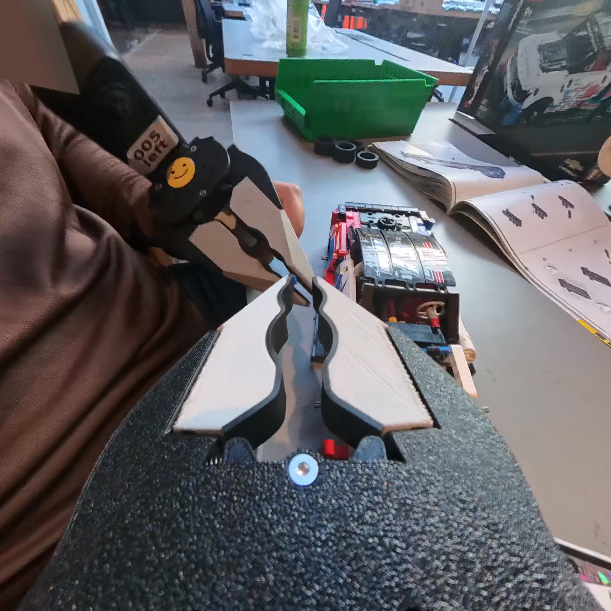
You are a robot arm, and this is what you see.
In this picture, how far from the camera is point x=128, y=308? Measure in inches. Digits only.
7.9
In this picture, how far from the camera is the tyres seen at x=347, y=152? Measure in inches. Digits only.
18.9
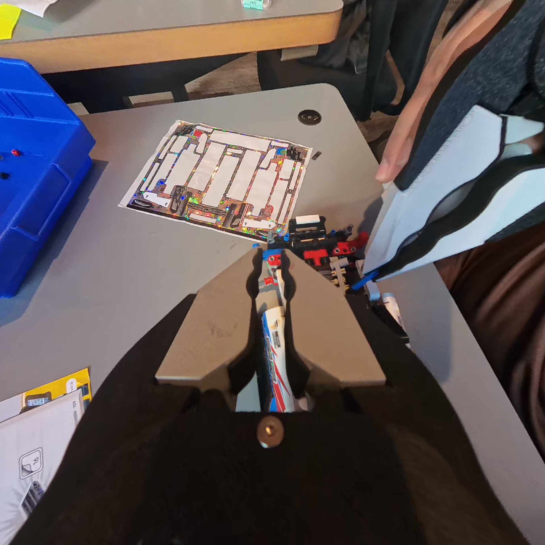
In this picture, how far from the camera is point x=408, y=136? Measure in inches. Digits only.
4.8
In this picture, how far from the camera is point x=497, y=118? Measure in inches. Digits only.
3.7
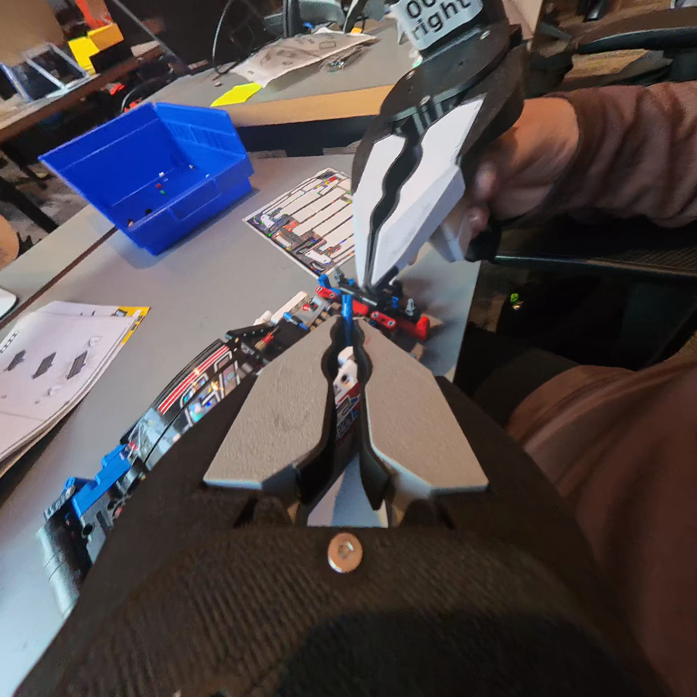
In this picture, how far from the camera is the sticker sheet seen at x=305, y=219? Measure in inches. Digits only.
15.5
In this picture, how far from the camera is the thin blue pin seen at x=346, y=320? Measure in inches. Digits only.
5.2
